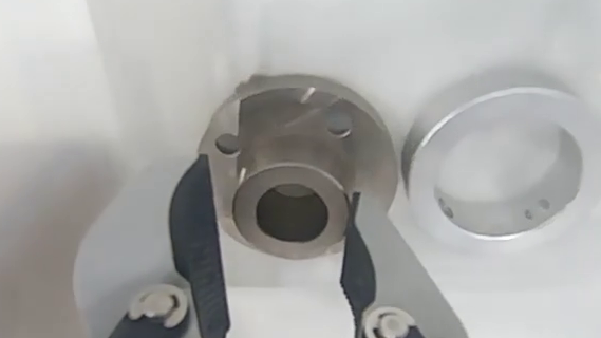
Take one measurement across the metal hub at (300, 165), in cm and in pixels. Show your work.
Real span ≈ 4.9 cm
Opposite edges: (274, 75), (327, 253)
Span in pixels = √((327 − 274)² + (253 − 75)²) = 186 px
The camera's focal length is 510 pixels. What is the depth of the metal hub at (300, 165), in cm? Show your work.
Distance from the camera = focal length × real span / span in pixels = 510 × 4.9 / 186 = 13.4 cm
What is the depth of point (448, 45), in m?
0.122
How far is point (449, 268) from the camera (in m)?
0.161
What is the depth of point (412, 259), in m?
0.111
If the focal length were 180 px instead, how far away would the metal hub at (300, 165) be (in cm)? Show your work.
Distance from the camera = focal length × real span / span in pixels = 180 × 4.9 / 186 = 4.7 cm
